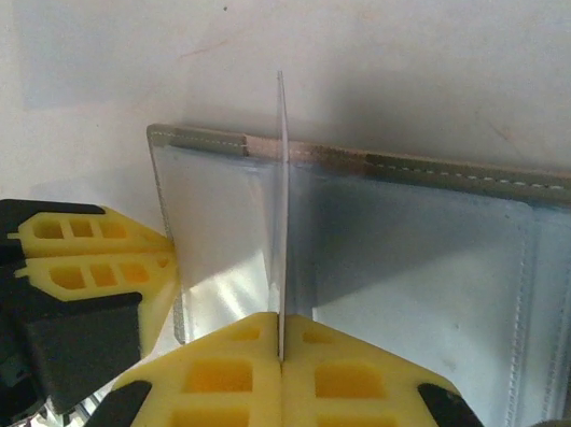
claw tip to the thin pale card at (281, 196) distance: 0.046 meters
